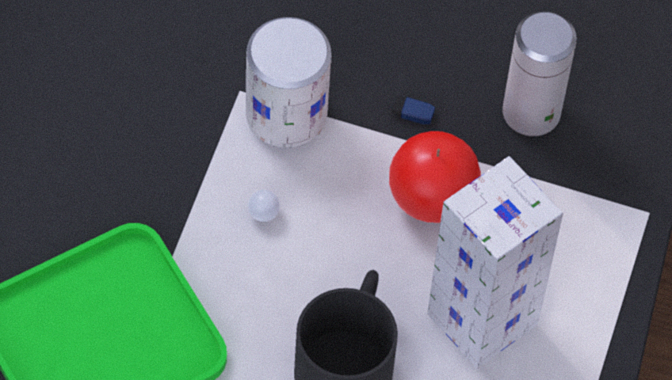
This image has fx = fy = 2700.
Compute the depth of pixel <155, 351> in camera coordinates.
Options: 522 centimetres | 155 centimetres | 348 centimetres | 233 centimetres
233 centimetres
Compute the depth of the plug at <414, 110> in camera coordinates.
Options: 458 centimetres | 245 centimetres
245 centimetres
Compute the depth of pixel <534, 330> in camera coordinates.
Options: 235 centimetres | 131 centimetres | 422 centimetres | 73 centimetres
235 centimetres
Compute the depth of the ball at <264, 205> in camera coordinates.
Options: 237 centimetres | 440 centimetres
237 centimetres
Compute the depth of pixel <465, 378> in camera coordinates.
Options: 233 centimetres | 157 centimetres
233 centimetres
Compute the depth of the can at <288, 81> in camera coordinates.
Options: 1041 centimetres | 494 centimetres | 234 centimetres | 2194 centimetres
234 centimetres
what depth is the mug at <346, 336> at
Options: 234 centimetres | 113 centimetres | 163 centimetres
234 centimetres
